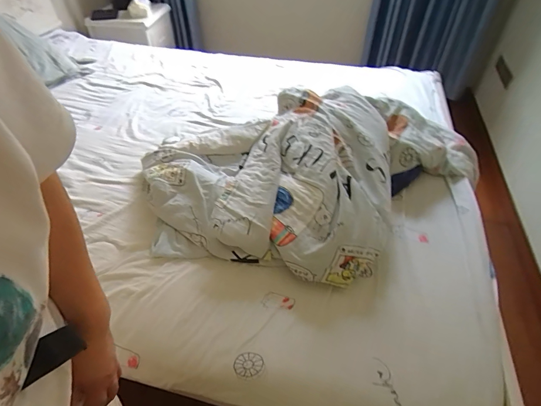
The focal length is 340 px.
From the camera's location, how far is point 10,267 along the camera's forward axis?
0.217 metres

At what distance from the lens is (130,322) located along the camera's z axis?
28.34 inches

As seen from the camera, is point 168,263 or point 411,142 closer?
point 168,263

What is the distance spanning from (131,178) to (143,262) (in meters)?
0.366

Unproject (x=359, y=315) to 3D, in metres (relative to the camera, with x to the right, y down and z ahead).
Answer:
(0.193, 0.244, 0.725)

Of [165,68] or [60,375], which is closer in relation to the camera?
[60,375]

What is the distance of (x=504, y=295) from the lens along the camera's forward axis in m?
1.459

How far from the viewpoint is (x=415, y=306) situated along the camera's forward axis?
735mm

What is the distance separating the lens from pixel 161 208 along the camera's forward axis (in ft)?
2.943

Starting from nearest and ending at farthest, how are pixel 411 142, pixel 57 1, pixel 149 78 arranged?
1. pixel 411 142
2. pixel 149 78
3. pixel 57 1

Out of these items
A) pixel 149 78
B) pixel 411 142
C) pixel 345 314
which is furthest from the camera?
pixel 149 78

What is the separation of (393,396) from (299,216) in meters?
0.409

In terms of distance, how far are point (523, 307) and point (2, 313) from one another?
1736 millimetres

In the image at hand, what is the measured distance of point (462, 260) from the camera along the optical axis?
0.826 metres

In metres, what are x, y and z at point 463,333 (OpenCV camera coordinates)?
(0.396, 0.268, 0.689)

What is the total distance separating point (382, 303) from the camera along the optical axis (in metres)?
0.739

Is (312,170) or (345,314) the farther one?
(312,170)

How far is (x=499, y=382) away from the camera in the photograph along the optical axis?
620 mm

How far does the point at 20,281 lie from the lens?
0.737 ft

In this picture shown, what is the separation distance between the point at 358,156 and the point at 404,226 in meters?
0.230

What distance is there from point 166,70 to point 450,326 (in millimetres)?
1634

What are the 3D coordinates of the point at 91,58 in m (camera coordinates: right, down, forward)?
(-0.924, -0.745, 1.738)

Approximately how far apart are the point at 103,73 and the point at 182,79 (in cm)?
38.3
